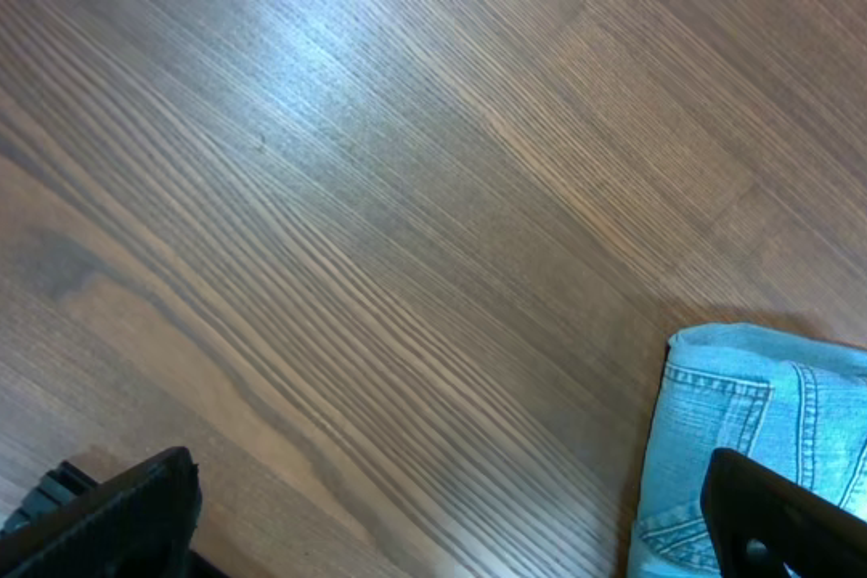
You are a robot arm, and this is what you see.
(1) Work out how far the pocket located at 708,415 is from the camera's viewpoint.
Solution: around 32.8 cm
(2) In the direction the gripper is pointing, how far off is the denim located at 824,408?
Solution: around 18.3 cm
(3) What's the left-right separation from the fingertips to the pocket located at 708,415?
Solution: 16.1 cm to the right
